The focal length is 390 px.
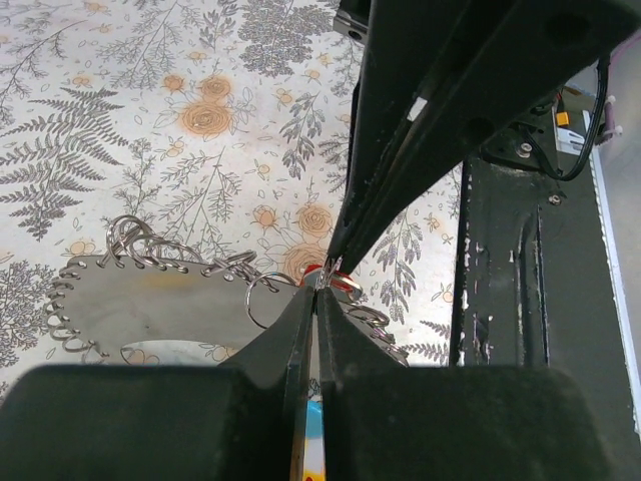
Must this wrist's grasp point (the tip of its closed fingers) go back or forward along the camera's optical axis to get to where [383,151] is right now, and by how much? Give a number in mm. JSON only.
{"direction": "back", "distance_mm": 33}

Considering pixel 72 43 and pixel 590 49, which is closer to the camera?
pixel 590 49

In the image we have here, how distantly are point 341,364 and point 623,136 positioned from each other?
0.456 m

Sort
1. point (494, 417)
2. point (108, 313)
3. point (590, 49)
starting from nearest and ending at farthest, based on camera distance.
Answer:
point (494, 417) → point (590, 49) → point (108, 313)

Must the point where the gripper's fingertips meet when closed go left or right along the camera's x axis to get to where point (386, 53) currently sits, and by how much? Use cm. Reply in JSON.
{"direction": "right", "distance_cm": 1.9}

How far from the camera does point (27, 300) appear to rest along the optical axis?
248mm

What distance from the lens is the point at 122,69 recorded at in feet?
1.190

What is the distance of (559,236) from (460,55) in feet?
0.931

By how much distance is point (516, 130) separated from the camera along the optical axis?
0.370 meters

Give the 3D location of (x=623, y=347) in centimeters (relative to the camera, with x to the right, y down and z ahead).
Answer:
(21.6, 7.3, 27.6)

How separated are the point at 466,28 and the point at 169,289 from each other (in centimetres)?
14.6

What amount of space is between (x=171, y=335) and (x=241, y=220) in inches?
4.59

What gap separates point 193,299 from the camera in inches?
6.77

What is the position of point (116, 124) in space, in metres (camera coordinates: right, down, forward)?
(-0.176, -0.103, 0.329)

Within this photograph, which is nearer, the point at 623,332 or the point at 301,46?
the point at 623,332

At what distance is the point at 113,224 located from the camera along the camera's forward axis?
0.271 m

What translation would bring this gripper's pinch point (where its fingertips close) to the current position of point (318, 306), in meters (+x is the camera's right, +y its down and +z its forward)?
(0.003, 0.001, -0.025)

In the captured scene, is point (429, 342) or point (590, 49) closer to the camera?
point (590, 49)

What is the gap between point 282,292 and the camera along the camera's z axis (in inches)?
6.15

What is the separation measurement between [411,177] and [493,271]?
213 millimetres

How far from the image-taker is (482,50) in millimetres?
85

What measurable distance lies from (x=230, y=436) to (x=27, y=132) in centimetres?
38.0

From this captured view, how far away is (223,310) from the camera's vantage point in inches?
6.89

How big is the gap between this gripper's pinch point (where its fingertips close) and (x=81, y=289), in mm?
112

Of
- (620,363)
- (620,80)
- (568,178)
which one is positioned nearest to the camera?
(620,363)

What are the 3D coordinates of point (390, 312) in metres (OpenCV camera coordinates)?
(0.047, 0.047, 0.274)

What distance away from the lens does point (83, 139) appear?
12.49 inches
